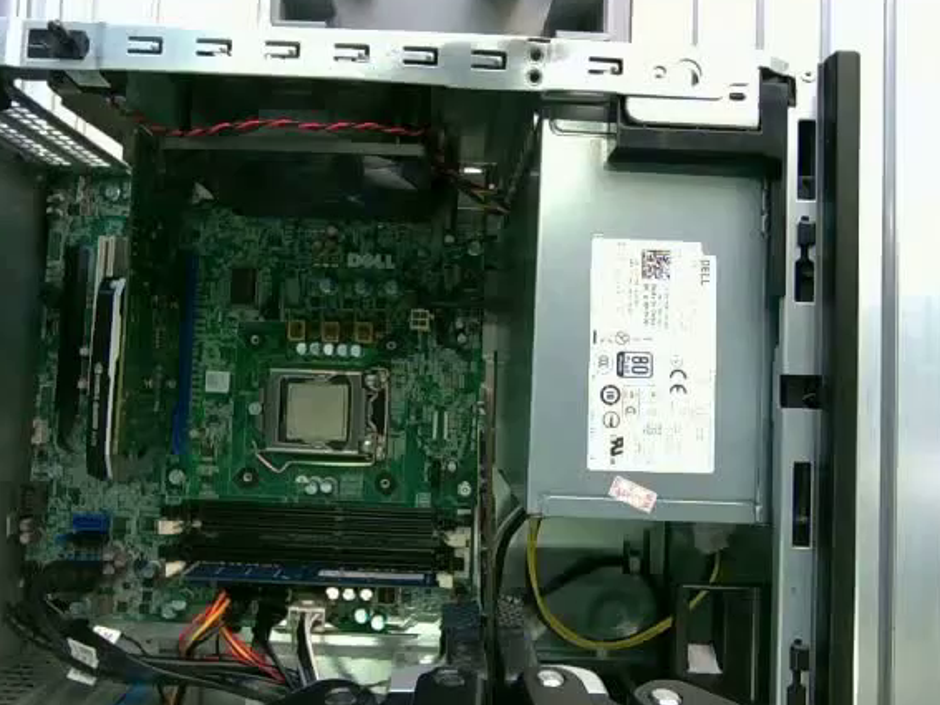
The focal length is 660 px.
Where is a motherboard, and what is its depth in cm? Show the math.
Position in the image: (262, 410)
Endpoints: (37, 392), (481, 419)
Size in pixels = √((481 − 37)² + (419 − 392)²) = 445 px
Actual size ≈ 24.3 cm
Distance from the camera = focal length × actual size ÷ size in pixels = 660 × 24.3 ÷ 445 = 36.0 cm
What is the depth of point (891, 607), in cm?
37.2
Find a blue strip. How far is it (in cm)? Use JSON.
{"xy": [133, 697], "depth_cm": 30.6}
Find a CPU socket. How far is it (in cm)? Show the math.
Position in the image: (320, 413)
Endpoints: (262, 414), (387, 414)
Size in pixels = 387 − 262 = 125 px
Actual size ≈ 6.7 cm
Distance from the camera = focal length × actual size ÷ size in pixels = 660 × 6.7 ÷ 125 = 35.4 cm
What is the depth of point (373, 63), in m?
0.208
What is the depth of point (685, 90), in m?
0.210
